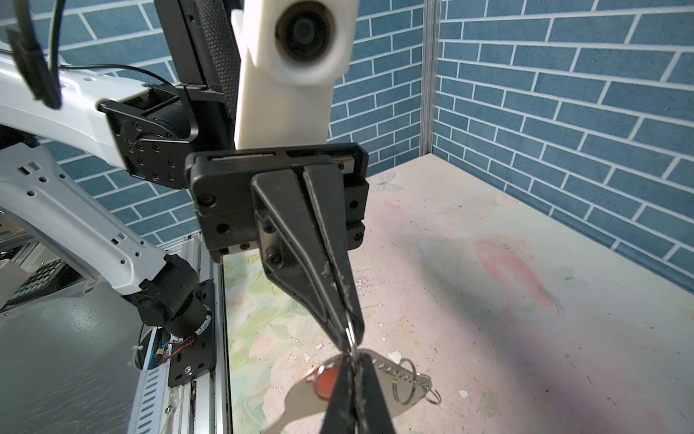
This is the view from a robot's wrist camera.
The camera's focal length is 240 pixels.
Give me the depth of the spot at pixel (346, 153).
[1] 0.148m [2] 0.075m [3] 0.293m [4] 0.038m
[1] 0.148m
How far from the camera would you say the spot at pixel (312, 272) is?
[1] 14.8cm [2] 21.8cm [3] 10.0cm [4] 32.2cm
[3] 10.0cm
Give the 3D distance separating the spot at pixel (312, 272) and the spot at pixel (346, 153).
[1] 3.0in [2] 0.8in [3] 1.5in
[1] 3.0in
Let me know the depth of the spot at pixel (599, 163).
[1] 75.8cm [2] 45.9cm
[2] 45.9cm
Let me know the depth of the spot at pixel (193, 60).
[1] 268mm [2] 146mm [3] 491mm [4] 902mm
[2] 146mm
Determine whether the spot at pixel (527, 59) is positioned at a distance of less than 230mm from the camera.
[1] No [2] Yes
[1] No
